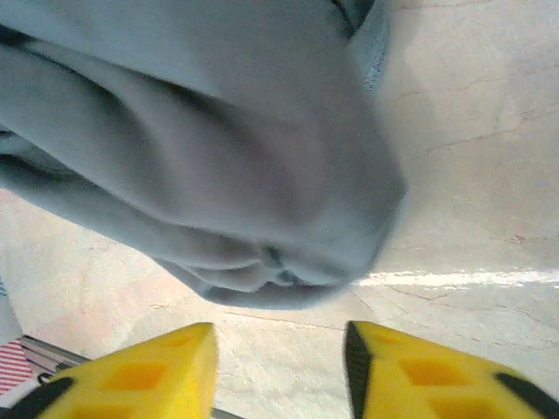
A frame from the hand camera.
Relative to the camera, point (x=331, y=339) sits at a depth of 189 millimeters.
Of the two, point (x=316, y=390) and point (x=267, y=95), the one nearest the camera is point (x=267, y=95).
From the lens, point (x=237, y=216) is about 144 millimeters away.
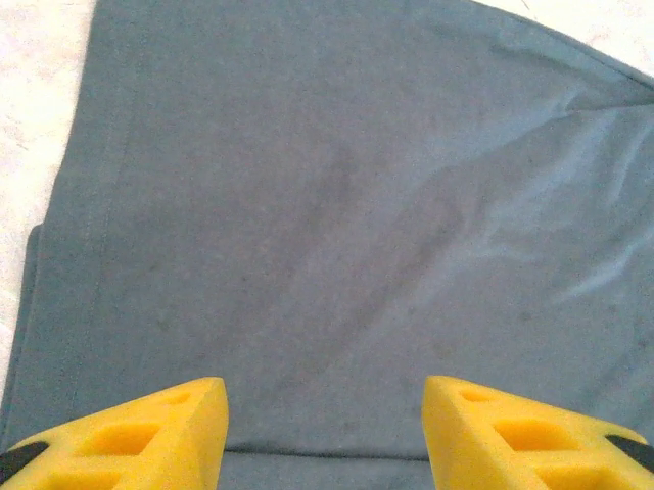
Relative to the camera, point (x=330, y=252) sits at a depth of 201 millimeters.
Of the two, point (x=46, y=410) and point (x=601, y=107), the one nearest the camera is point (x=46, y=410).
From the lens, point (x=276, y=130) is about 193 millimeters away.
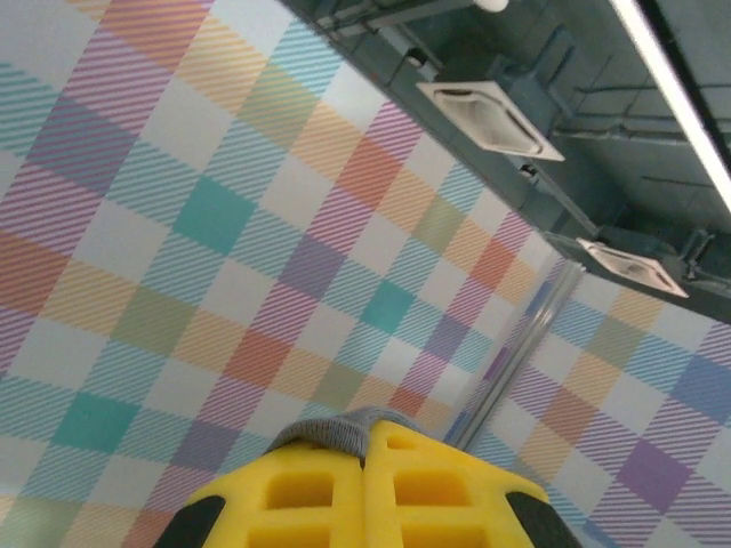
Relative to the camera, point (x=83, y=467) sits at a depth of 655 millimeters.
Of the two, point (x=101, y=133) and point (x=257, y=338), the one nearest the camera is point (x=101, y=133).
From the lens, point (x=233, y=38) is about 558 millimeters away.
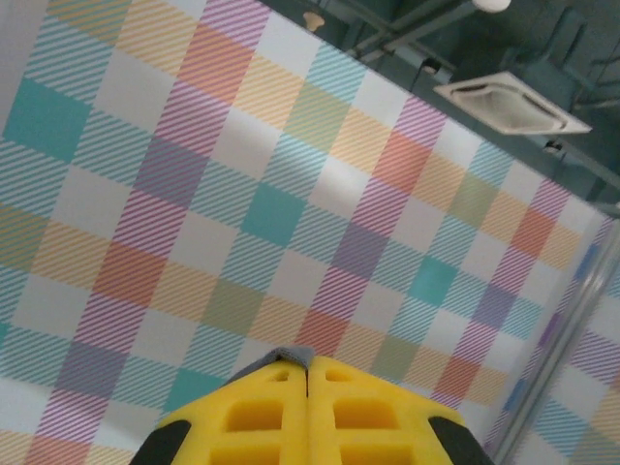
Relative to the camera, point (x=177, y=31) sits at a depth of 536 millimeters.
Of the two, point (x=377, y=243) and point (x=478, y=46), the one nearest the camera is point (x=377, y=243).
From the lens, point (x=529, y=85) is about 2725 millimeters away.
